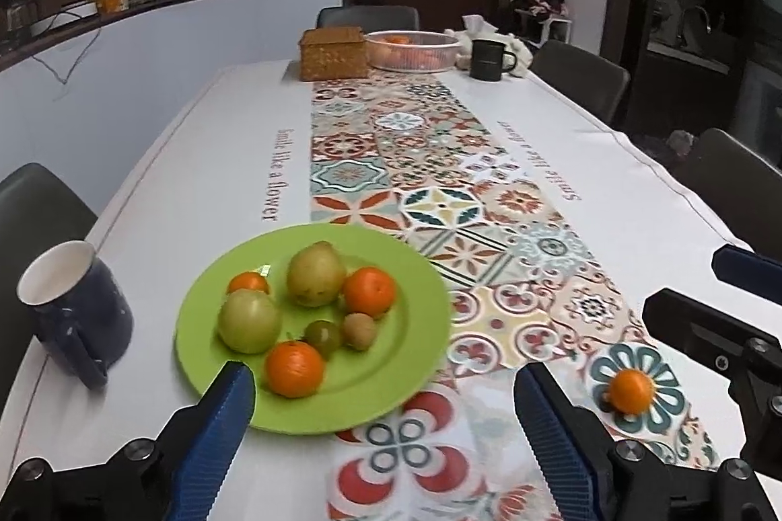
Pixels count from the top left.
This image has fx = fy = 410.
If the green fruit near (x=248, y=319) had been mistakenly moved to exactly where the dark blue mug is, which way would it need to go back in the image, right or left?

right

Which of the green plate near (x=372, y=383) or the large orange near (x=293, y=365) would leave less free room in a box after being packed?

the green plate

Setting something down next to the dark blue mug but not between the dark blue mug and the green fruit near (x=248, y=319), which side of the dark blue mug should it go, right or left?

left

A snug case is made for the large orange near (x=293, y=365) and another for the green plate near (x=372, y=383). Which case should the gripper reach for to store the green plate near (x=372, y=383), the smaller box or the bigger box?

the bigger box

